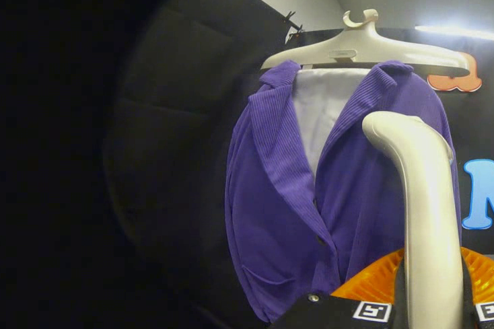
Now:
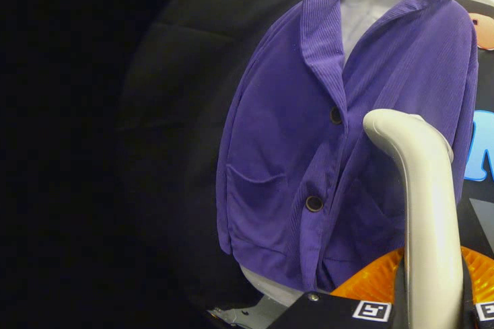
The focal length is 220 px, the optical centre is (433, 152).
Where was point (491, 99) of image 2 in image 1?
[482, 146]
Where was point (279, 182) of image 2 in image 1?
[293, 283]
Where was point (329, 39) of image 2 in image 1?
[291, 156]
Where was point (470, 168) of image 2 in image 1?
[473, 218]
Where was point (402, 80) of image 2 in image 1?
[374, 198]
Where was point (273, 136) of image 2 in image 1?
[274, 252]
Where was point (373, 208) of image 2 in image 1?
hidden
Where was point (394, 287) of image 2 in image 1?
on the gripper
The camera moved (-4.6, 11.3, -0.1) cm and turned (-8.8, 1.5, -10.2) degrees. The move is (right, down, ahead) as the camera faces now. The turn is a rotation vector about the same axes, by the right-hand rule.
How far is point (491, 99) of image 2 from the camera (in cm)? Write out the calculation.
In image 1: (482, 146)
Lens distortion: too large to triangulate
Estimated depth: about 84.0 cm
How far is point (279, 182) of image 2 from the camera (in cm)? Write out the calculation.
In image 1: (293, 283)
Lens distortion: too large to triangulate
Estimated depth: about 24.0 cm
